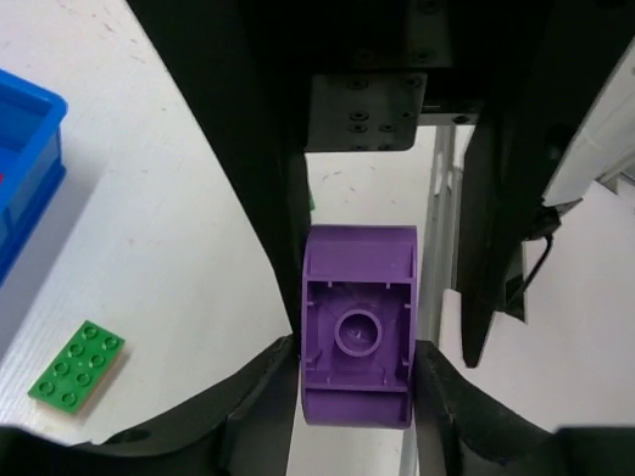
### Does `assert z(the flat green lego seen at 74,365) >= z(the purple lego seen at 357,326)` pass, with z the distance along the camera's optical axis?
yes

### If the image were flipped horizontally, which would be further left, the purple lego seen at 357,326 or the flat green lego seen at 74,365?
the purple lego

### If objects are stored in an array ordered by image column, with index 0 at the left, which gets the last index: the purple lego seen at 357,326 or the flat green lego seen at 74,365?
the purple lego

